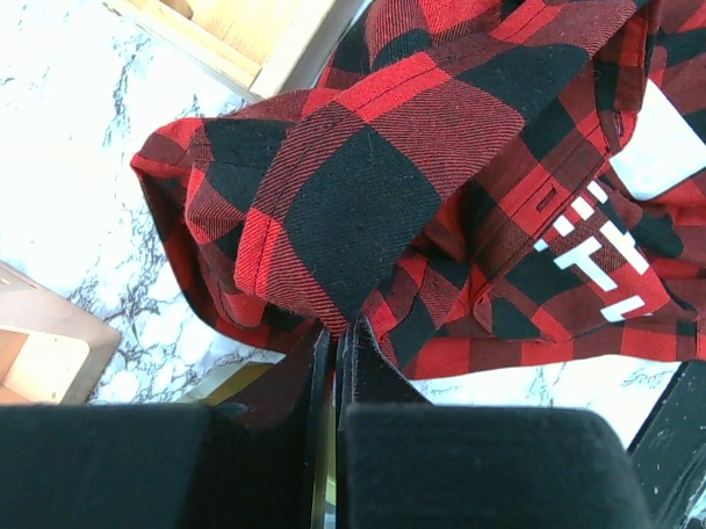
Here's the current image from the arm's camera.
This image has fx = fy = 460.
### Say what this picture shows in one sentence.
A dark gripper is holding or touching a red and black checked shirt on a white marble-patterned surface.

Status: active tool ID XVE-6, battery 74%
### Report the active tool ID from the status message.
The active tool ID is XVE-6.

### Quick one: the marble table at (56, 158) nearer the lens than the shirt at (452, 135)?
nope

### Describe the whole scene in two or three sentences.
A crumpled red and black checked garment with white markings lies on a white surface with grey marbling. The dark jaws of a gripper reach in from the bottom edge and meet the fabric. Parts of light wooden boxes or trays are visible at the top and on the left.

